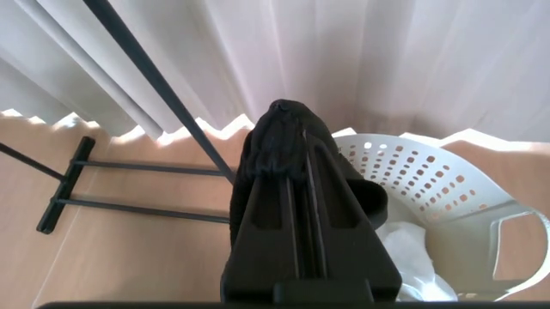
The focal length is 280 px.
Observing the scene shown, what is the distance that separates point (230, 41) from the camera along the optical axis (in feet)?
2.244

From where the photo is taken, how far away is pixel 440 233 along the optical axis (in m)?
0.695

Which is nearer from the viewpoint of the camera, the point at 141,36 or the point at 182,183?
the point at 141,36

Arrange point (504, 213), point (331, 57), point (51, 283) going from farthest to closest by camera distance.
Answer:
point (51, 283) > point (331, 57) > point (504, 213)

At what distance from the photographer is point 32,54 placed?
2.684 ft

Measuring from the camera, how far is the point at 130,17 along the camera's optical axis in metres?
0.664

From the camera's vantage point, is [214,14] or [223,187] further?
[223,187]

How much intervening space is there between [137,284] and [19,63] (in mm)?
785

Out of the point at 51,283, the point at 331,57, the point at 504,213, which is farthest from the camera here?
the point at 51,283

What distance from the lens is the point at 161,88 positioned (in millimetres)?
457

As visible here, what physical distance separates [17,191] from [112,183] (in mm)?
439

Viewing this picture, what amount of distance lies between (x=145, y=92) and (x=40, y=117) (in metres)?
0.668

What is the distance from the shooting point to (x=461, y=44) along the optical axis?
59.0 centimetres

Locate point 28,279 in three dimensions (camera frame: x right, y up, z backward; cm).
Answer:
(-85.0, -42.8, -96.1)

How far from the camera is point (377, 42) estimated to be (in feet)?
2.081

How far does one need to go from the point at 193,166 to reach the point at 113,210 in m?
0.335

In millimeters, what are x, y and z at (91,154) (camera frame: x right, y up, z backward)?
(-779, 7, -1187)

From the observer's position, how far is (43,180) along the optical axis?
116.3cm

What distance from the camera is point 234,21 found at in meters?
0.644

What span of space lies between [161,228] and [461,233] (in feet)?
2.904

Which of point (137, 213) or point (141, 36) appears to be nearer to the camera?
point (141, 36)

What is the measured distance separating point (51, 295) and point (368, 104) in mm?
1195

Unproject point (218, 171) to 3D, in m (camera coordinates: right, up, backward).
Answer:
(-0.200, -0.055, -1.029)
